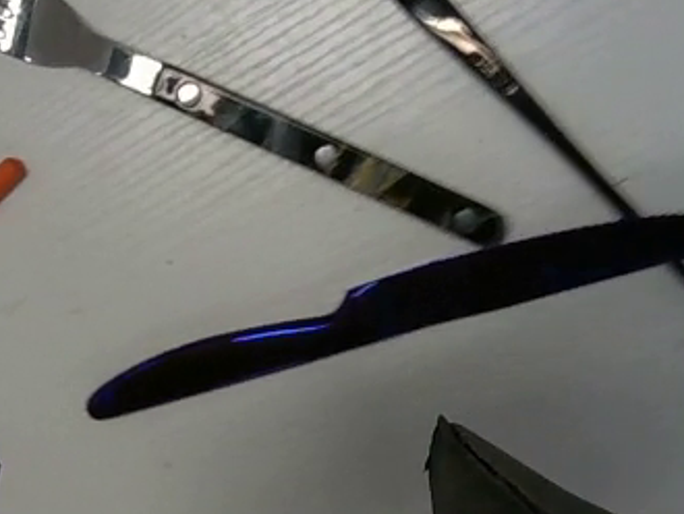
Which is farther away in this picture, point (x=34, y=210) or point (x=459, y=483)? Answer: Point (x=34, y=210).
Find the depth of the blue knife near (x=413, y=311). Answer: About 25.9 cm.
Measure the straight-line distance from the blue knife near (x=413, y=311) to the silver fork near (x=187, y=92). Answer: About 9.9 cm.
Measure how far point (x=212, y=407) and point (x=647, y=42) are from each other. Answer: About 17.2 cm.
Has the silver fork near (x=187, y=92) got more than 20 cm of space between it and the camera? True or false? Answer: True.
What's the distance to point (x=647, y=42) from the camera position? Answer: About 24.5 cm.
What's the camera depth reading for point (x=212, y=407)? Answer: About 27.2 cm.
